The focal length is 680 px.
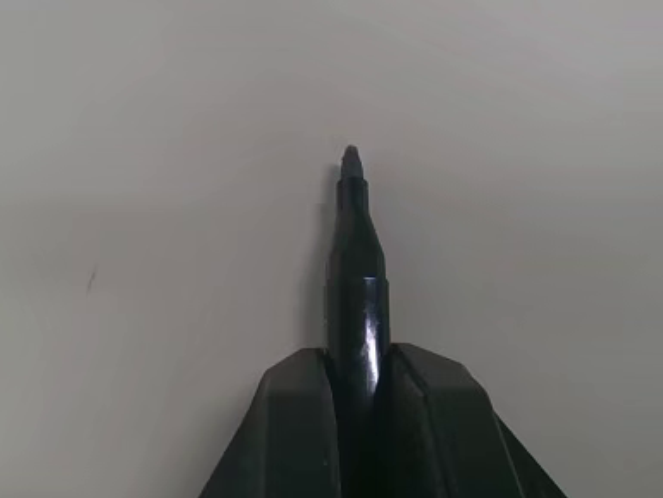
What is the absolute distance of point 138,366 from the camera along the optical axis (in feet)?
0.338

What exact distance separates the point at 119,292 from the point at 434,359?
0.053 meters

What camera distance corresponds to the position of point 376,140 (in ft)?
0.385

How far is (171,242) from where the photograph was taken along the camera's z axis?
0.112 m

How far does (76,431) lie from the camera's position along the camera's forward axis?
9.9cm

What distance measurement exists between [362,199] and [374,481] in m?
0.043

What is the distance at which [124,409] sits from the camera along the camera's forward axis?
100 mm

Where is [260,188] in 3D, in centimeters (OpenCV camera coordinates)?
(-1.2, -1.0, 11.5)

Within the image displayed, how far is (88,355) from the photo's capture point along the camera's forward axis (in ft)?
0.342

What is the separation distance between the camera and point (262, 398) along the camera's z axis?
0.076 metres

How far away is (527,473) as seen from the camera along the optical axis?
0.068 m

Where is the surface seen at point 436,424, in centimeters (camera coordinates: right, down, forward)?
(1.1, 1.8, 7.0)

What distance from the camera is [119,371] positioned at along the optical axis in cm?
10.3

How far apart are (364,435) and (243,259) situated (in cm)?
3.8

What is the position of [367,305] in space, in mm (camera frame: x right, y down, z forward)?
(5, 8, 92)
